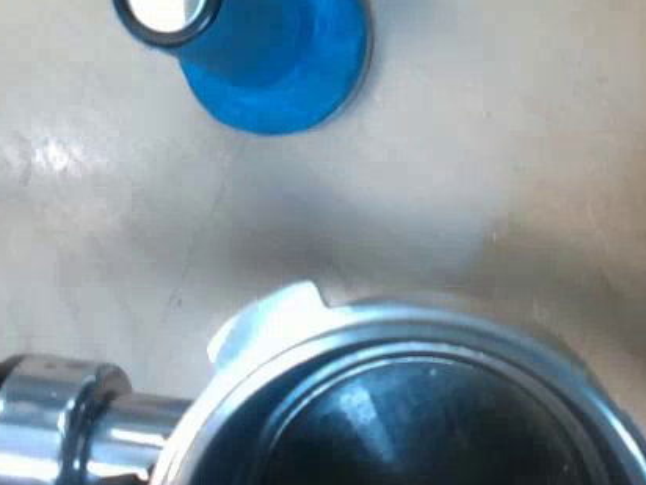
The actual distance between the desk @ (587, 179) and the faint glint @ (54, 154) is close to 6 inches.
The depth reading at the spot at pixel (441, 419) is 4 inches.
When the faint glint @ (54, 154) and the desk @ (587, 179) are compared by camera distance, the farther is the faint glint.
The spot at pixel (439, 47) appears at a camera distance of 10 inches.
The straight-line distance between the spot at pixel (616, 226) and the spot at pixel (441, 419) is 6 inches.
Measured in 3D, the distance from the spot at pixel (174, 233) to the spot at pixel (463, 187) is 3 inches.
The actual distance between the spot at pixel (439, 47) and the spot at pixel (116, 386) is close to 5 inches.
